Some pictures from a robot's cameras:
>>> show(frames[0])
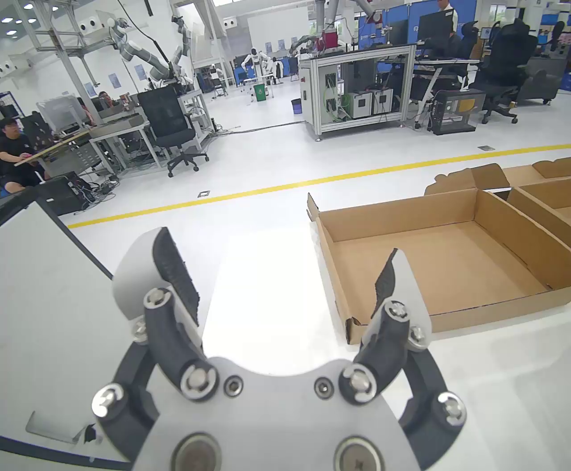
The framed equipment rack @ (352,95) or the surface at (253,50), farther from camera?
surface at (253,50)

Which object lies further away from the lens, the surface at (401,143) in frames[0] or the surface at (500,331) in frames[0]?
surface at (401,143) in frames[0]

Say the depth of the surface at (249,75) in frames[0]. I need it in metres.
6.12

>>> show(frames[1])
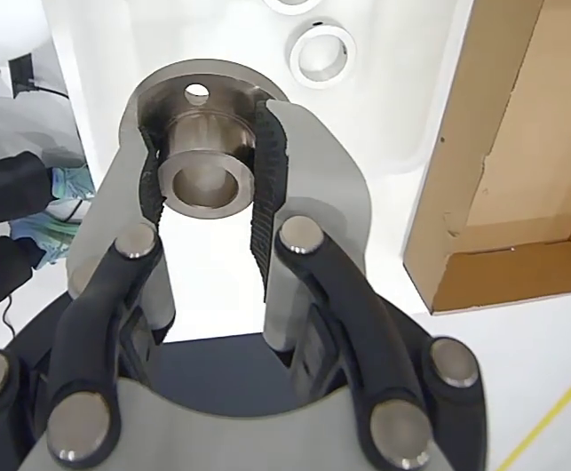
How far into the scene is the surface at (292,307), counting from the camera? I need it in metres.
0.09

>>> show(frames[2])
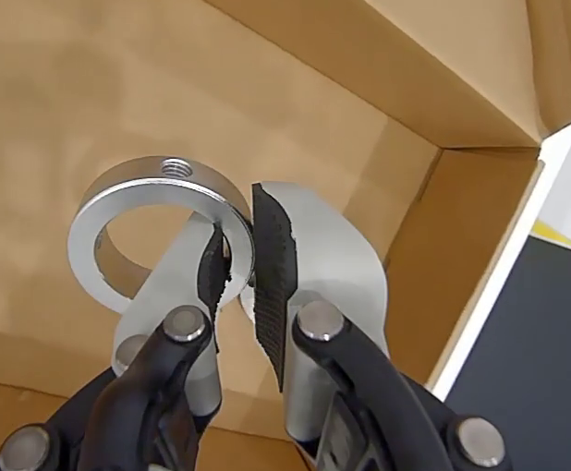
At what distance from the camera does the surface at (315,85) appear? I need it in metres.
0.23

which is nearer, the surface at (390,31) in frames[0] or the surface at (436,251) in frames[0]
surface at (436,251) in frames[0]

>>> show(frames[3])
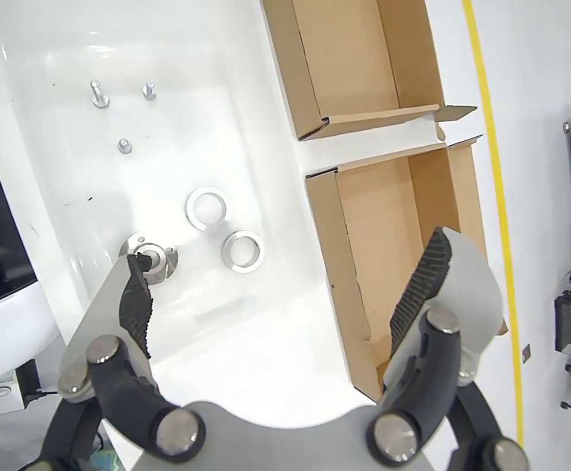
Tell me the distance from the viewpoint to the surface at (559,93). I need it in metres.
2.22

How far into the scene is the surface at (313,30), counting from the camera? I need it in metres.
0.38

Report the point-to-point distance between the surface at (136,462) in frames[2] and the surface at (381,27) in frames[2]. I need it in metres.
0.16

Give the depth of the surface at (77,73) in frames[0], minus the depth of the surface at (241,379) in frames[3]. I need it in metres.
2.69

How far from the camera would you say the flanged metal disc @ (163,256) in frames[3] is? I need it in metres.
0.31

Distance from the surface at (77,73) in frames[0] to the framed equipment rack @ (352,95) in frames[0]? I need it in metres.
4.25

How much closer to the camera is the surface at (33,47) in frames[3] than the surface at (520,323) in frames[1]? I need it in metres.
2.03

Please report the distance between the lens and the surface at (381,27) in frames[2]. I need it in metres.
0.17

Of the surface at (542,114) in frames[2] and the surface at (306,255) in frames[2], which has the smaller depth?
surface at (306,255) in frames[2]

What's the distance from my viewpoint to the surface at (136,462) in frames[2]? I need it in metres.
0.06

